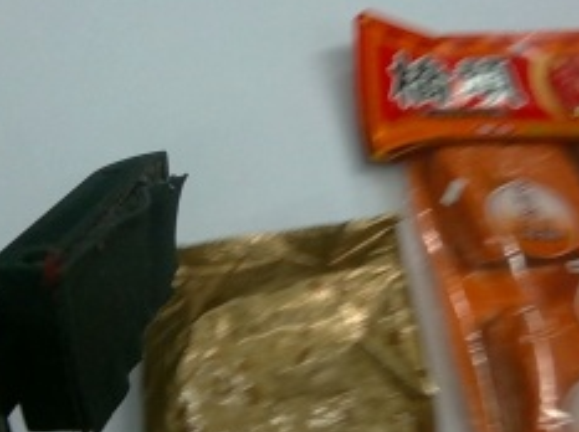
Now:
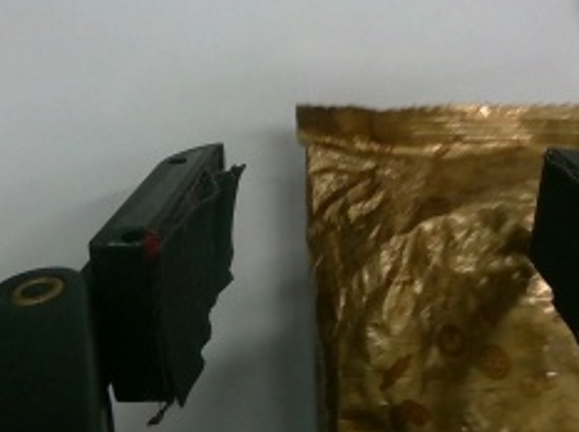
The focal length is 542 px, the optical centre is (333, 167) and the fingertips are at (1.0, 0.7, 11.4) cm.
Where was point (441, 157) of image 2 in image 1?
[232, 272]
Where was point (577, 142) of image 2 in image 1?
[315, 252]
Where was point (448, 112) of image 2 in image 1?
[233, 241]
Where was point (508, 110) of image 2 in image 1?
[271, 235]
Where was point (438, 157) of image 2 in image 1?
[230, 273]
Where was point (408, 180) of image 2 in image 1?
[204, 289]
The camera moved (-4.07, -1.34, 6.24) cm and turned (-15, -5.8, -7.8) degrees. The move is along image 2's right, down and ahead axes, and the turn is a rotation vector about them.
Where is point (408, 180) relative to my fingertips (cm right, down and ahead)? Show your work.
Match in image 1: (204, 289)
Lens distortion: small
Without the rotation = (204, 289) rotated by (15, 5.8, 7.8) degrees = (258, 130)
Disparity in x = 258 - 408 = -150 px
Pixels from centre = 258 - 333 = -75 px
Depth = (focal length × move right - pixels from centre × move ahead) / disparity = (542 × (-4.07) - (-75) × 6.24) / (-150) = (-2205.94 - (-468)) / (-150) = -1737.94 / (-150) = 11.6 cm
Right of the camera = (x - centre x) × depth / focal length = (408 - 333) × 11.6 / 542 = 1.6 cm
Down from the camera = (y - centre y) × depth / focal length = (180 - 167) × 11.6 / 542 = 0.3 cm
Offset = (right, down, depth) - fingertips = (1.6, 0.3, 11.6) - (1.0, 0.7, 11.4) = (0.6, -0.4, 0.2) cm
Between the fingers? yes
